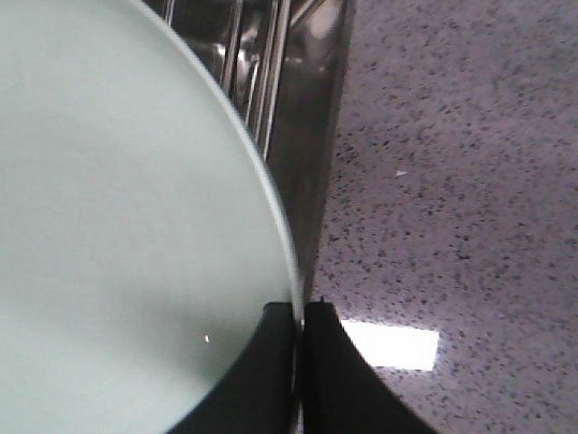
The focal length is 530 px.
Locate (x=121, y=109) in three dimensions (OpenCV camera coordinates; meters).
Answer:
(-0.043, -0.028, 0.138)

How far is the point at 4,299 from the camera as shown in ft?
0.541

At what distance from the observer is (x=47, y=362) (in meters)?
0.164

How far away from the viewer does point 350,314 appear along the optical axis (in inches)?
9.27

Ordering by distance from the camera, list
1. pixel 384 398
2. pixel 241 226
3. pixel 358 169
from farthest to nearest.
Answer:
pixel 358 169
pixel 241 226
pixel 384 398

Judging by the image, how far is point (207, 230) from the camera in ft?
0.454

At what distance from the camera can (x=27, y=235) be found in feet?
0.517

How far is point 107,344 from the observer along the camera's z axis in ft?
0.510

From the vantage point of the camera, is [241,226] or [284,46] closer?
[241,226]

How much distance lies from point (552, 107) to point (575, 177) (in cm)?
3.5

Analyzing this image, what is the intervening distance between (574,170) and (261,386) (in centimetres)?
22.6

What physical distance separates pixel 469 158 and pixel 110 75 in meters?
0.166

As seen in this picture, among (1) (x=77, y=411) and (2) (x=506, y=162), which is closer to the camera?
(1) (x=77, y=411)

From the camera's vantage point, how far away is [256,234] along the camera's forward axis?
0.133 meters

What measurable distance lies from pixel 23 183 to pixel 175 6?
0.556ft

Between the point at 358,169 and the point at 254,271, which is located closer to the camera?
the point at 254,271

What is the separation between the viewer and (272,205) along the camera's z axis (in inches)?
4.84

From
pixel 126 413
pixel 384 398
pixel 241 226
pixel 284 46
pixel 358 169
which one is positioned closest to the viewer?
pixel 384 398

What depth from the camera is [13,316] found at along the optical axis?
16.5 centimetres

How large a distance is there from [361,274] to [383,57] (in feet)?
0.315

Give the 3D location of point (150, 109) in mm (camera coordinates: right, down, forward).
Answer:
(-35, -27, 136)

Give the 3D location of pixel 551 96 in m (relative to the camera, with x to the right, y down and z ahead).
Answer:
(0.124, -0.057, 0.248)

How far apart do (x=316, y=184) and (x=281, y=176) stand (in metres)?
0.025
